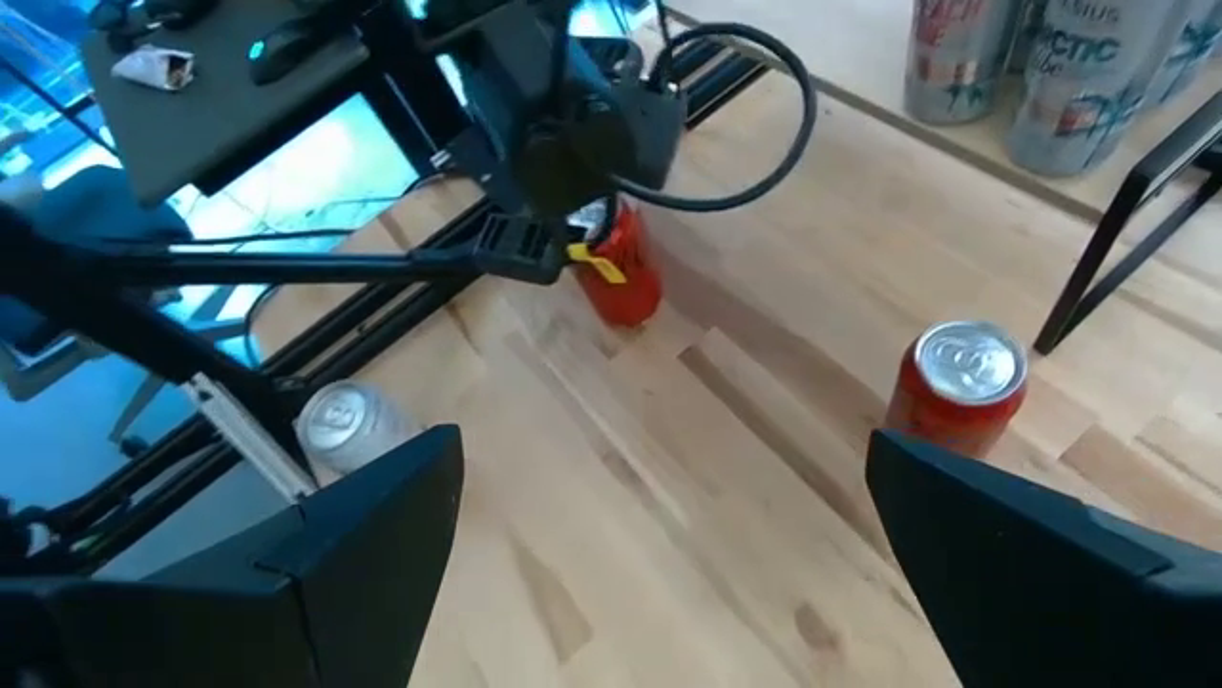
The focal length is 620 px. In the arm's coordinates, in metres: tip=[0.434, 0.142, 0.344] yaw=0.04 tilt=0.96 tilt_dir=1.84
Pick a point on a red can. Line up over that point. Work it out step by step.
Red can: pixel (961, 383)
Going straight down, the gripper lands at: (813, 651)
Offset right in the picture: about 0.103 m
Offset up in the picture: about 0.115 m
Picture right, in the arm's axes = (cos(yaw), sin(yaw)) = (cos(0.04), sin(0.04)) = (0.999, 0.040)
Picture up, in the arm's axes = (-sin(yaw), cos(yaw)) = (-0.040, 0.999)
Move = offset right * picture right + offset up * picture up = 0.103 * (0.999, 0.040) + 0.115 * (-0.040, 0.999) = (0.098, 0.119) m
Target = tip + move = (0.434, 0.142) + (0.098, 0.119) = (0.532, 0.261) m
Distance to move = sqrt(0.098^2 + 0.119^2) = 0.154 m
Lined up already (within 0.02 m)? 0.154 >= 0.02, so no
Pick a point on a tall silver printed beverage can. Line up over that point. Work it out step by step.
Tall silver printed beverage can: pixel (961, 37)
Going straight down, the gripper lands at: (813, 651)
Offset right in the picture: about 0.138 m
Offset up in the picture: about 0.282 m
Picture right, in the arm's axes = (cos(yaw), sin(yaw)) = (cos(0.04), sin(0.04)) = (0.999, 0.040)
Picture up, in the arm's axes = (-sin(yaw), cos(yaw)) = (-0.040, 0.999)
Move = offset right * picture right + offset up * picture up = 0.138 * (0.999, 0.040) + 0.282 * (-0.040, 0.999) = (0.127, 0.287) m
Target = tip + move = (0.434, 0.142) + (0.127, 0.287) = (0.561, 0.429) m
Distance to move = sqrt(0.127^2 + 0.287^2) = 0.314 m
Lined up already (within 0.02 m)? 0.314 >= 0.02, so no
